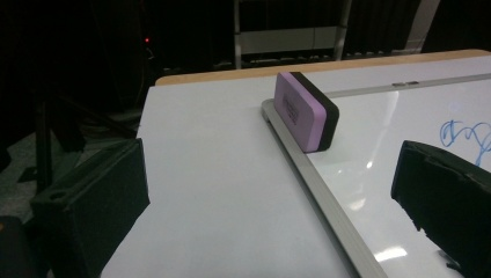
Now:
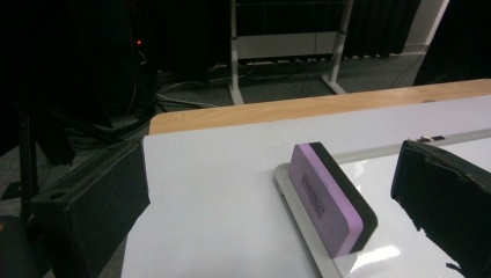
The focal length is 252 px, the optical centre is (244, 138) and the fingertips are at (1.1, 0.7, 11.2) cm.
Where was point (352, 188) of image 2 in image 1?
[320, 93]
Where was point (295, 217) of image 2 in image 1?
[279, 135]
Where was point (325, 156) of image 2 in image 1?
[302, 78]
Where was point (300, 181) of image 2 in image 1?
[281, 102]
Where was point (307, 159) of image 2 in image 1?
[286, 79]
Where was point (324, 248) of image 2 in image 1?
[298, 146]
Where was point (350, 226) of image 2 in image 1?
[315, 113]
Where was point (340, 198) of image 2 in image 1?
[309, 98]
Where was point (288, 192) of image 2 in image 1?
[274, 118]
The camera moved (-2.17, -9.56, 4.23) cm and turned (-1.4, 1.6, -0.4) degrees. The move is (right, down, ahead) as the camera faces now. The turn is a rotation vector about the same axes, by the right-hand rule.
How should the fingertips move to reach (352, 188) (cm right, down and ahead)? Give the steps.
Same point in image 1: (320, 93)
Lens distortion: small
Without the rotation = (320, 93) rotated by (1.4, -1.6, 0.4) degrees = (313, 88)
Shift in y = 88 - 188 = -100 px
Pixels from centre = 88 - 138 = -50 px
Depth = (focal length * move down - pixels from centre * move ahead) / shift = (252 * (-9.56) - (-50) * 4.23) / (-100) = (-2409.12 - (-211.5)) / (-100) = -2197.62 / (-100) = 22.0 cm
Right of the camera = (x - centre x) * depth / focal length = (352 - 244) * 22.0 / 252 = 9.4 cm
Down from the camera = (y - centre y) * depth / focal length = (188 - 138) * 22.0 / 252 = 4.4 cm
Offset = (right, down, depth) - fingertips = (9.4, 4.4, 22.0) - (1.1, 0.7, 11.2) = (8.3, 3.7, 10.8) cm
Is that point where the fingertips would close? no
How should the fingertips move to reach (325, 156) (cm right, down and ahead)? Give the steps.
Same point in image 1: (302, 78)
Lens distortion: small
Without the rotation = (302, 78) rotated by (1.4, -1.6, 0.4) degrees = (295, 72)
Shift in y = 72 - 156 = -84 px
Pixels from centre = 72 - 138 = -66 px
Depth = (focal length * move down - pixels from centre * move ahead) / shift = (252 * (-9.56) - (-66) * 4.23) / (-84) = (-2409.12 - (-279.18)) / (-84) = -2129.94 / (-84) = 25.4 cm
Right of the camera: about 8.3 cm
Down from the camera: about 1.9 cm
Offset = (right, down, depth) - fingertips = (8.3, 1.9, 25.4) - (1.1, 0.7, 11.2) = (7.2, 1.2, 14.2) cm
Is that point where the fingertips would close? no
